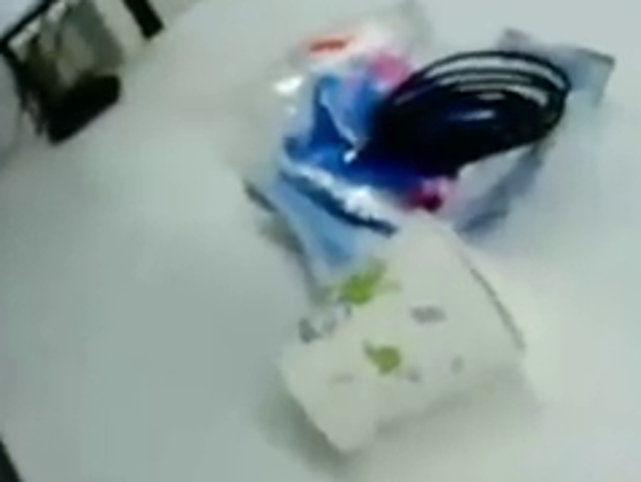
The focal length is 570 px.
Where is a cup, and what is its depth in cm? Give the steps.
Location: (391, 343)
Edge pixels: (299, 406), (488, 280)
Size in the image = sqrt((488 - 299)^2 + (406 - 280)^2) = 227 px
Real size ≈ 8.1 cm
Distance = focal length * real size / size in the image = 570 * 8.1 / 227 = 20.3 cm
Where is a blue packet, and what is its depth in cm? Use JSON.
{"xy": [359, 173], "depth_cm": 31.5}
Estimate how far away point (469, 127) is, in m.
0.27
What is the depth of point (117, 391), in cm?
30.2
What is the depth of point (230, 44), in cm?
55.5
